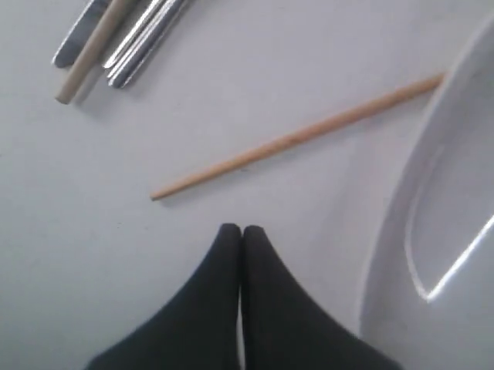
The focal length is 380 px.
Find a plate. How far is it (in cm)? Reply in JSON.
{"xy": [455, 232], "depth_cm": 24.6}
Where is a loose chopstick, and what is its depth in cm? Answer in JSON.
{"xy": [297, 139], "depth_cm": 23.2}
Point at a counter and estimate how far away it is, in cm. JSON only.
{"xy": [93, 263], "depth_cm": 23.2}
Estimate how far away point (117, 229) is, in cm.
23.0
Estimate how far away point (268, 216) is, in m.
0.236
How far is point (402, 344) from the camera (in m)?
0.252
